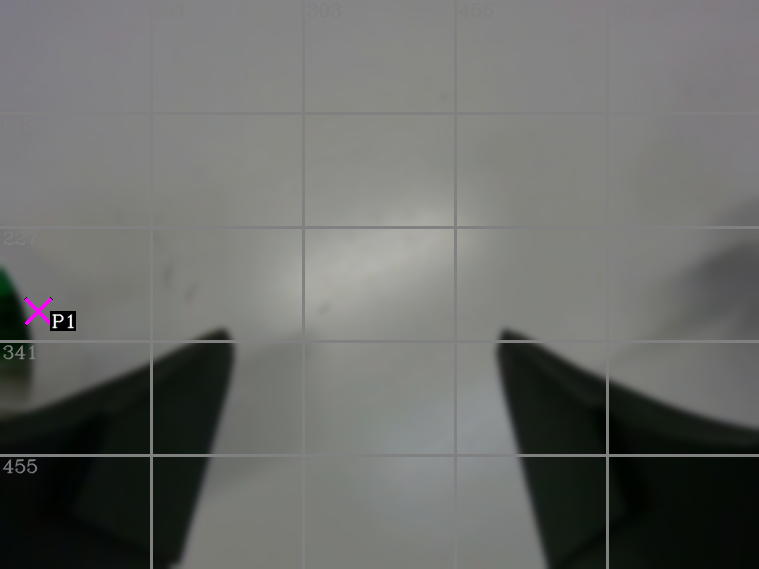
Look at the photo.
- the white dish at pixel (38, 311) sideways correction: Left: 18.2 cm.
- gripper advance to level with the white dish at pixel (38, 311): 7.1 cm.
